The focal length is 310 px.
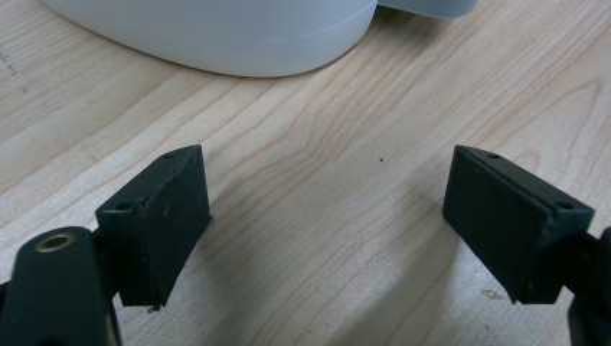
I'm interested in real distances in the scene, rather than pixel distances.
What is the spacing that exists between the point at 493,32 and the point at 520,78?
0.087ft

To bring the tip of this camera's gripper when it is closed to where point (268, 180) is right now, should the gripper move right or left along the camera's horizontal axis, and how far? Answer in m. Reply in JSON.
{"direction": "left", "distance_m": 0.022}

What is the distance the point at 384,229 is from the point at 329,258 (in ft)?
0.066

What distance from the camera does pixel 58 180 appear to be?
0.348 feet

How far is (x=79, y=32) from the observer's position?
5.31 inches

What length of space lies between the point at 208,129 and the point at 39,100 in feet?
0.224

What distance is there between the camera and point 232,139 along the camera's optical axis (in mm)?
114

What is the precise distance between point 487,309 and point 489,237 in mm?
34

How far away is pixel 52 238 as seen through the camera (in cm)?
6.3

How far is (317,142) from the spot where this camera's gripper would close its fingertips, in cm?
1.4

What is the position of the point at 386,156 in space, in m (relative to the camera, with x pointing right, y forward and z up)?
(0.029, 0.111, 0.006)

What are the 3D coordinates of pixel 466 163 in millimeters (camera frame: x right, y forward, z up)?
(41, 79, 2)

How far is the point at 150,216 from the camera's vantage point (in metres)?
0.065

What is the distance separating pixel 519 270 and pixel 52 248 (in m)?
0.092

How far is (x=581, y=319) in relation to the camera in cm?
5.4

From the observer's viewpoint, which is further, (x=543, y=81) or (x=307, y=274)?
(x=543, y=81)

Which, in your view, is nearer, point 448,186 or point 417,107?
point 448,186

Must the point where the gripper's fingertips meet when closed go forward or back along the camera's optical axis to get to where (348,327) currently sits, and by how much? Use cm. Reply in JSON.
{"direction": "back", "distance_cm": 2.3}

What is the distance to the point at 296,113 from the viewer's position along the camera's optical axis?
119 millimetres

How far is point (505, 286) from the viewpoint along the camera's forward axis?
2.60 inches

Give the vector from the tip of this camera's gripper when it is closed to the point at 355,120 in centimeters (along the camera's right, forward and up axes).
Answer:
(0.9, 0.6, 2.2)

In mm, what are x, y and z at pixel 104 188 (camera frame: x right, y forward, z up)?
(-68, 105, -5)

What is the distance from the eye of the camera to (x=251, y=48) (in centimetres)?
10.8

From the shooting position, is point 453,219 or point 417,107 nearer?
point 453,219
